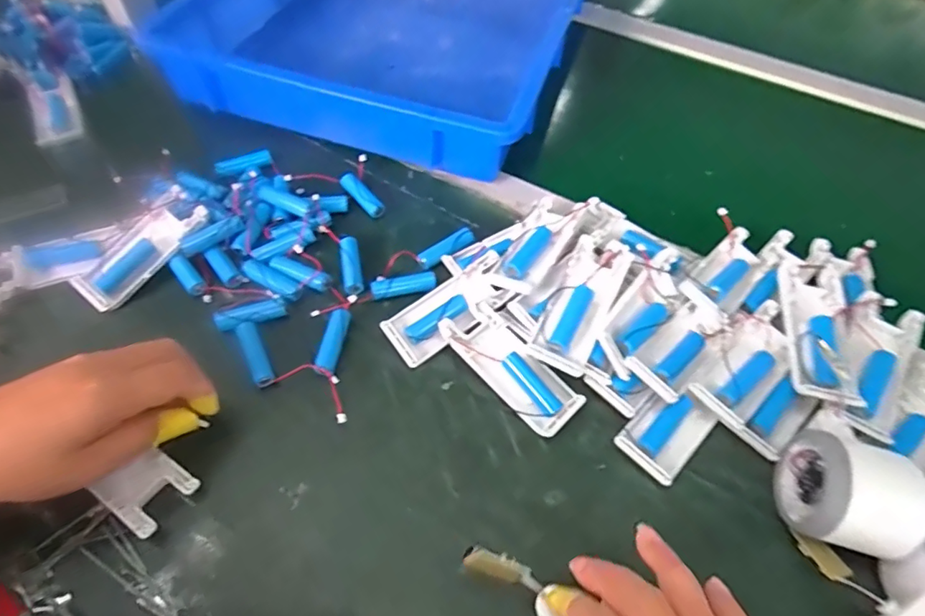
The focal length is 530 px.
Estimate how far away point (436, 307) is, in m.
0.384
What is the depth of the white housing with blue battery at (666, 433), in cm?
34.8
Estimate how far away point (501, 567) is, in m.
0.261
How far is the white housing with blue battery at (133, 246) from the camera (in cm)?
41.4
